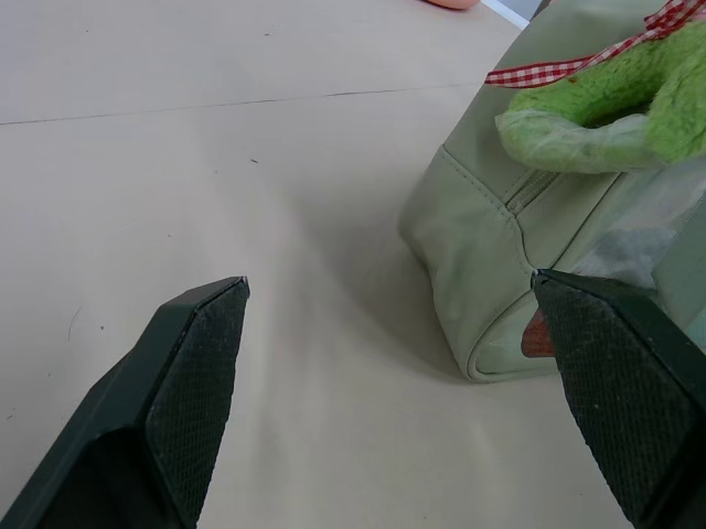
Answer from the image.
The distance from the camera to point (150, 229) is 21 centimetres.
The depth of point (253, 177) is 26 centimetres.
In the comparison between point (159, 285) and point (598, 331), the closer to the camera is point (598, 331).
Point (354, 321) sits 21 centimetres from the camera.
From the lens, point (607, 247) is about 16 centimetres away.
From point (598, 331) to point (150, 229) it is 20 centimetres.
The 3D distance between point (309, 255) and point (159, 285) comes to 8 centimetres.
